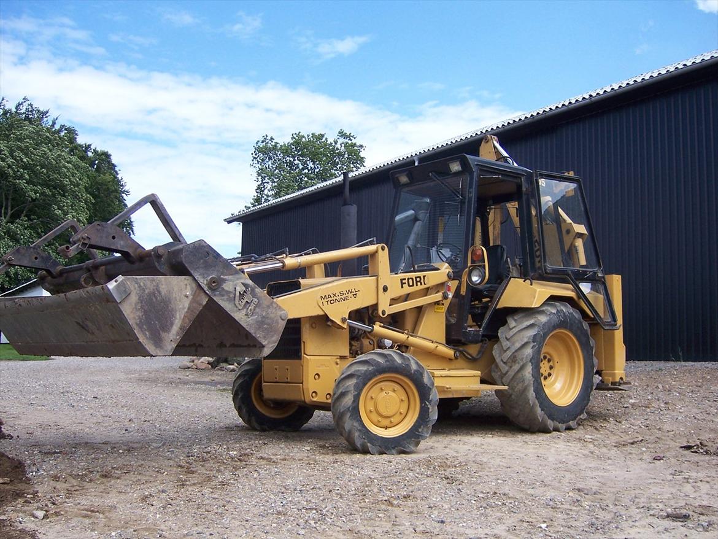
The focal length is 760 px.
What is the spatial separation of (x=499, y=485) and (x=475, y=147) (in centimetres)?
1390

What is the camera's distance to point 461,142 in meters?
18.2

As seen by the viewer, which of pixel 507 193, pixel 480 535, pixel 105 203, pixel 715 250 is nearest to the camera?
pixel 480 535

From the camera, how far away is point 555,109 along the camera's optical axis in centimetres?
1590

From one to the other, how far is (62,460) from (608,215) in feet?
39.2

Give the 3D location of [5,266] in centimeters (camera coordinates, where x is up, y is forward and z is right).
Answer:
(3, 629, -292)

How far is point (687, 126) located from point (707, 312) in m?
3.44

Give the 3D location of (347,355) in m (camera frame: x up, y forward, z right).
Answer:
(-0.84, 7.43, -0.12)

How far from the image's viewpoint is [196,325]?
20.1 feet

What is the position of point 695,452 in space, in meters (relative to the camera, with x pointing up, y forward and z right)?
(-1.72, 7.16, 3.17)

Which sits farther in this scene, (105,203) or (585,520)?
(105,203)

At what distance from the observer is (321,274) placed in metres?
8.26

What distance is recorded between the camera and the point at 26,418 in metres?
10.2

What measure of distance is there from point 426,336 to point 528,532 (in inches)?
143

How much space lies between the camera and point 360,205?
22203 millimetres

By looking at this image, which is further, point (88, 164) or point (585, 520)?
point (88, 164)

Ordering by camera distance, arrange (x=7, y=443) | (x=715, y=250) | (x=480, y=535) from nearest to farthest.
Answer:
(x=480, y=535) < (x=7, y=443) < (x=715, y=250)

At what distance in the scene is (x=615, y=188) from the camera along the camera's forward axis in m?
15.2

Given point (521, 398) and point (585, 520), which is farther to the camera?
point (521, 398)

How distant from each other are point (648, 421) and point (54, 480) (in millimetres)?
6408

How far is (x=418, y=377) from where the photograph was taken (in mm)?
6965

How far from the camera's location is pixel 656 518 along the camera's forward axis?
4.84 metres

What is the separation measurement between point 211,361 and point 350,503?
1581 cm
